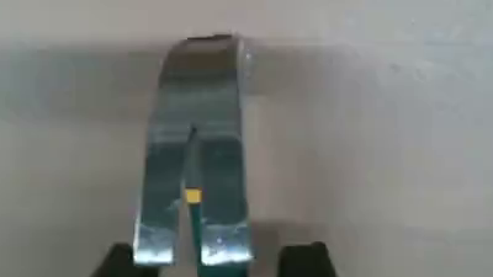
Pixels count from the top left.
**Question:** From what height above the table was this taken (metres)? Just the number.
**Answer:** 0.184

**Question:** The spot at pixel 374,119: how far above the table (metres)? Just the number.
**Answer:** 0.000

